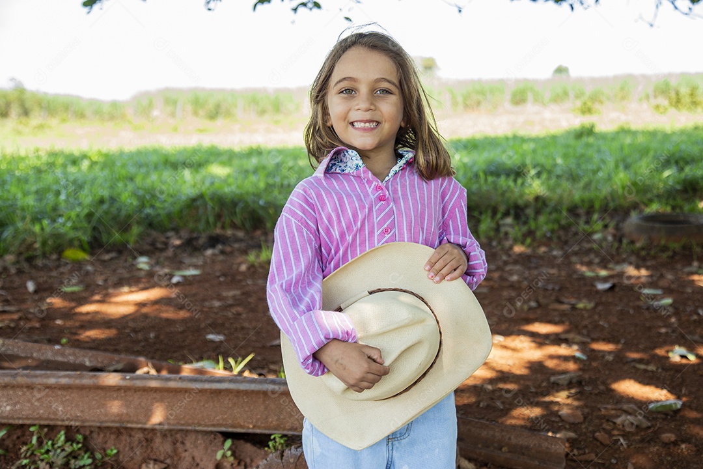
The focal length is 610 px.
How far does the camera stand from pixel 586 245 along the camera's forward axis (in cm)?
511

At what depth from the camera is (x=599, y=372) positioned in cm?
304

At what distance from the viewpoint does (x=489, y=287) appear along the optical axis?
4.23 meters

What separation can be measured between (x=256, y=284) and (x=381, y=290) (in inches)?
110

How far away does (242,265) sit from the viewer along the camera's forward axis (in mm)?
4641

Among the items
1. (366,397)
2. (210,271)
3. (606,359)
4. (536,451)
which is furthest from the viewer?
(210,271)

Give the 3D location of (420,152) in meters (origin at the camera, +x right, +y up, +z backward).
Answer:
(0.20, 0.24, -1.77)

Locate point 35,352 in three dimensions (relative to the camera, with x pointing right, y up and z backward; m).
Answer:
(-1.46, -0.54, -2.83)

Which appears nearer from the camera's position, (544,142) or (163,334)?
(163,334)

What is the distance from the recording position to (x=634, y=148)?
809cm

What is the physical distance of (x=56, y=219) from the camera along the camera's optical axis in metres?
5.20

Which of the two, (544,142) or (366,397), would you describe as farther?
(544,142)

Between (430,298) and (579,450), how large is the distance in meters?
1.28

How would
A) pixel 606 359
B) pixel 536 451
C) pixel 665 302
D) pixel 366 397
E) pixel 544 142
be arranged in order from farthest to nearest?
pixel 544 142 → pixel 665 302 → pixel 606 359 → pixel 536 451 → pixel 366 397

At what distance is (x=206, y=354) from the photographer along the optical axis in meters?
3.14

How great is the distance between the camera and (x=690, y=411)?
2633 millimetres

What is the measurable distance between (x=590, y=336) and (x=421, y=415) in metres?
2.16

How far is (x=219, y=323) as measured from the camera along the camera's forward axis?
354 centimetres

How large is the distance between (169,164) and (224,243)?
11.3 ft

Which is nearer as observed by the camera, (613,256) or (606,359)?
(606,359)

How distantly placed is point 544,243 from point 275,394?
12.0ft

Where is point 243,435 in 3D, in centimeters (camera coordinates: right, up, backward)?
(-41, -77, -235)

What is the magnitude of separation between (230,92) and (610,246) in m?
15.7
